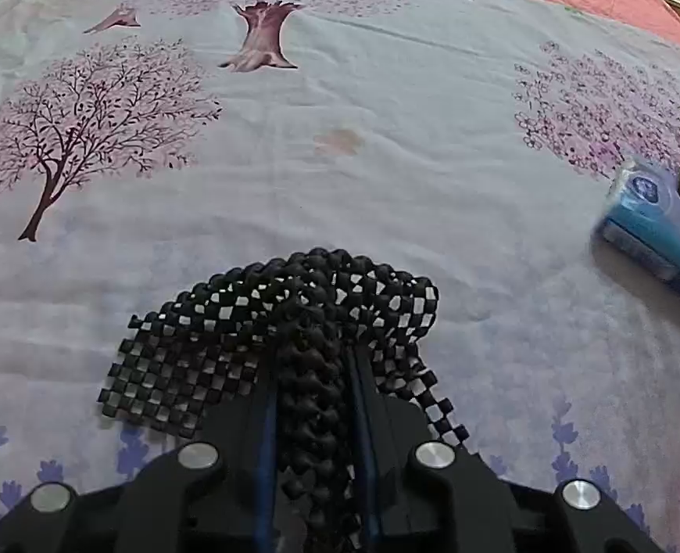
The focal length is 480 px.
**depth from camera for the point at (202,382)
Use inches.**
4.6 inches.

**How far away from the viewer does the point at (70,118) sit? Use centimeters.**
18.9 centimeters.

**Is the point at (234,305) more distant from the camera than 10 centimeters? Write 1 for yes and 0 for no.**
1

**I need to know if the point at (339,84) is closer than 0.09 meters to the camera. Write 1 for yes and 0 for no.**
0

